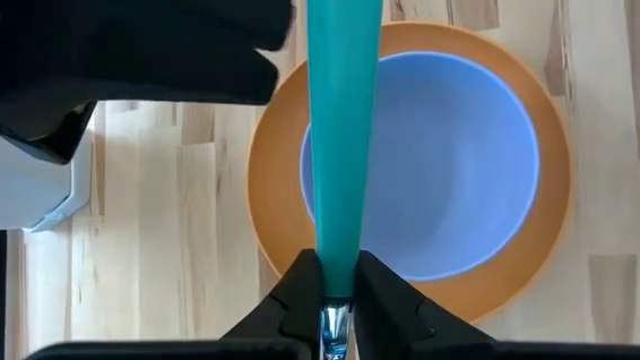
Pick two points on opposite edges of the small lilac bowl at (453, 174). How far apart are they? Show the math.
Real span ≈ 13.8 cm
Opposite edges: (442, 278), (464, 59)
Apparent span = √((464 - 442)² + (278 - 59)²) = 220 px
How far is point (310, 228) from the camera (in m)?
0.333
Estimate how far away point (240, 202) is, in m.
0.353
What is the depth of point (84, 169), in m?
0.389
